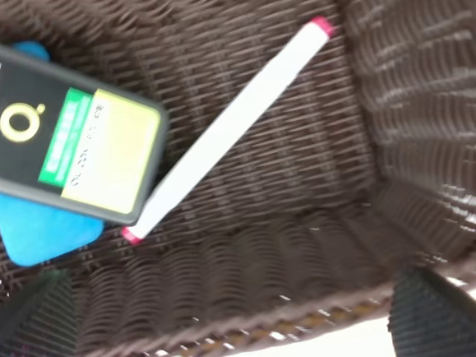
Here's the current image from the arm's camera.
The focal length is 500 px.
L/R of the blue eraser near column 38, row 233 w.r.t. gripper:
left
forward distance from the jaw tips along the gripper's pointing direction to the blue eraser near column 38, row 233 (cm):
11.2
